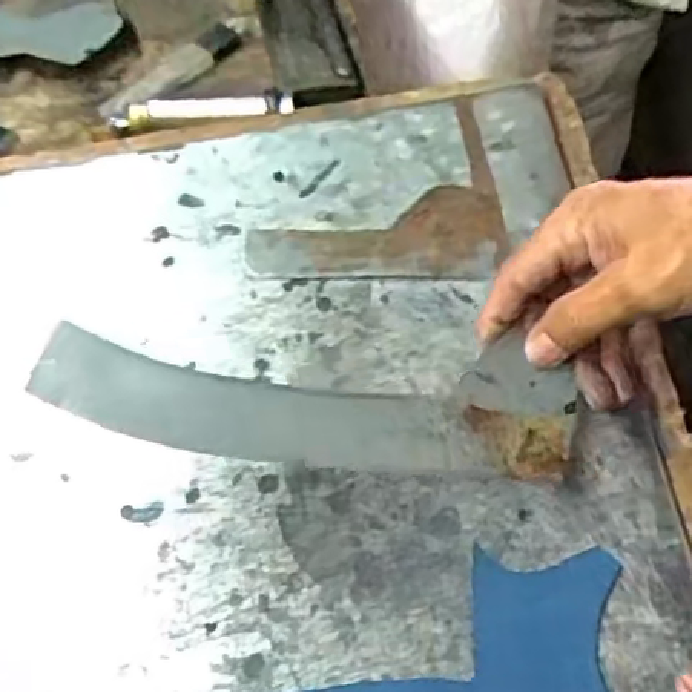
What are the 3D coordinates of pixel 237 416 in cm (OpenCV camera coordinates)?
(-4.4, 2.9, 38.4)

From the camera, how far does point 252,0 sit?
703mm

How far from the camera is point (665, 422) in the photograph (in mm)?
454

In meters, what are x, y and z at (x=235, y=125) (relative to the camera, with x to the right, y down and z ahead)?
(-0.068, -0.136, 0.589)

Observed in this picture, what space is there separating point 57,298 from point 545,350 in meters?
0.272

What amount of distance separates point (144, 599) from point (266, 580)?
5.5 cm

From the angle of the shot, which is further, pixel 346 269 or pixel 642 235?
pixel 346 269

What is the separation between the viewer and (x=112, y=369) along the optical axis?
0.376m

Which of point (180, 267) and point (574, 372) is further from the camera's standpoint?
point (180, 267)

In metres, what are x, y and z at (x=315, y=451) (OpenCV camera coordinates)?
(-0.013, 0.044, 0.392)

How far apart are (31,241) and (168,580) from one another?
231mm

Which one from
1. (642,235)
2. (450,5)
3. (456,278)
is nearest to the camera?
(642,235)

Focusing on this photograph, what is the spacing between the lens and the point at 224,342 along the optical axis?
0.499 m

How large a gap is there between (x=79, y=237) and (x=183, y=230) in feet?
0.205

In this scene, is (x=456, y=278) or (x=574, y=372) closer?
(x=574, y=372)

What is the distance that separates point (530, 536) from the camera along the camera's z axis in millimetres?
426

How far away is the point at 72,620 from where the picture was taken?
0.420 m

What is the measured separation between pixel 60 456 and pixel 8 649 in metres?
0.096

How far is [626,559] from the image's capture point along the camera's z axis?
414 millimetres

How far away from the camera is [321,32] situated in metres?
0.663

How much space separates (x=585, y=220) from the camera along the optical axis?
1.280ft

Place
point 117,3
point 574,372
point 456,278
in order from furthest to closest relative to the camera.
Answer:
1. point 117,3
2. point 456,278
3. point 574,372

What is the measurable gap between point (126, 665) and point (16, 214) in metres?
0.285
